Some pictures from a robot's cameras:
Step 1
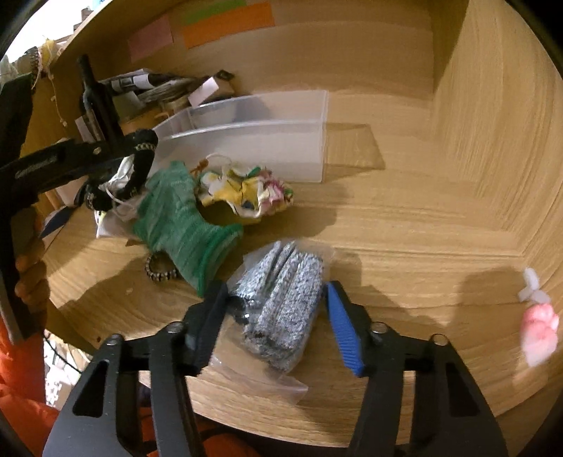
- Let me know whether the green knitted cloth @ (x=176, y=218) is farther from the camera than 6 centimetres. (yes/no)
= Yes.
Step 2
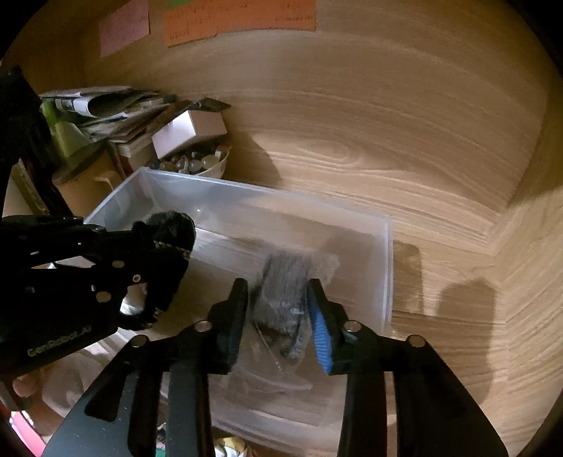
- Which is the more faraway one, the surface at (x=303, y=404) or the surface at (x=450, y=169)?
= surface at (x=450, y=169)
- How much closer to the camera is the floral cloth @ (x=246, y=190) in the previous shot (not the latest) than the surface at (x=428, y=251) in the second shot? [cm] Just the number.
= 6.7
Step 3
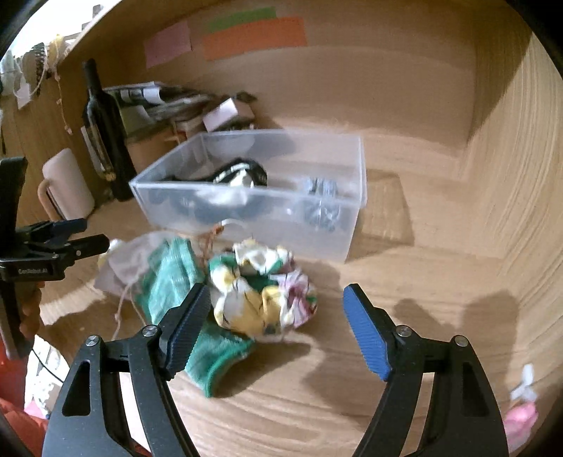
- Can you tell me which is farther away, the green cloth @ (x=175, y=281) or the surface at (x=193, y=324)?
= green cloth @ (x=175, y=281)
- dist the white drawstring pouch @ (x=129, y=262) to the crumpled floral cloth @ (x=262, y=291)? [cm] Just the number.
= 12.5
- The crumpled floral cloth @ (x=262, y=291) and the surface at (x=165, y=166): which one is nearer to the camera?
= crumpled floral cloth @ (x=262, y=291)
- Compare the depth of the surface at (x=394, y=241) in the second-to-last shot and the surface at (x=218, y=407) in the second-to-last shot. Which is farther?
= surface at (x=394, y=241) in the second-to-last shot
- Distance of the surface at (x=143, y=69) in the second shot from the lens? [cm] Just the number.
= 22.1
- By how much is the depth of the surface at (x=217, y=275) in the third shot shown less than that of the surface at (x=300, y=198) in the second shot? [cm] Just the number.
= 3.2
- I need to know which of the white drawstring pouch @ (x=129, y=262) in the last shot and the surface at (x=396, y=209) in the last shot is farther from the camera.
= surface at (x=396, y=209) in the last shot
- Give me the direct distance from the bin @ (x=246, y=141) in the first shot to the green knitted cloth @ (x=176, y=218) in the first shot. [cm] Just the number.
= 10.8
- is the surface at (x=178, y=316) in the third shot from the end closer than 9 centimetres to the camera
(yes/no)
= No.
